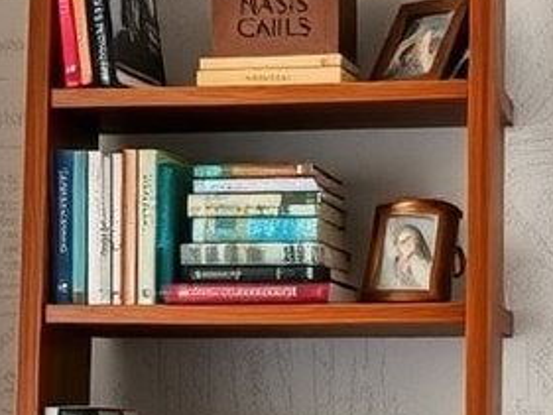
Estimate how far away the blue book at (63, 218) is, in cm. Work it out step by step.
Edges: (63, 150), (60, 304)
True size ≈ 20.3 cm
Size in pixels = √((63 - 60)² + (304 - 150)²) = 154 px
Focal length ≈ 2310 px
Distance from the camera = focal length · true size / size in pixels = 2310 · 20.3 / 154 = 304.5 cm
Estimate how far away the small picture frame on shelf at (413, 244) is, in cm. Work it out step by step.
Edges: (414, 197), (414, 303)
True size ≈ 13.9 cm
Size in pixels = 303 - 197 = 106 px
Distance from the camera = focal length · true size / size in pixels = 2310 · 13.9 / 106 = 302.9 cm
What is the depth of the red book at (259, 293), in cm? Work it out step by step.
Edges: (163, 294), (356, 294)
True size ≈ 24.8 cm
Size in pixels = 356 - 163 = 193 px
Distance from the camera = focal length · true size / size in pixels = 2310 · 24.8 / 193 = 296.8 cm
